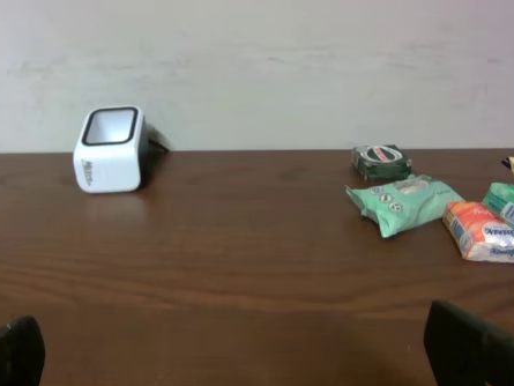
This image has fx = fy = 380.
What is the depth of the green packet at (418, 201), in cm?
41.8
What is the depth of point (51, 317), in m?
0.331
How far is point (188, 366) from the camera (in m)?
0.280
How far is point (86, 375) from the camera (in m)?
0.280
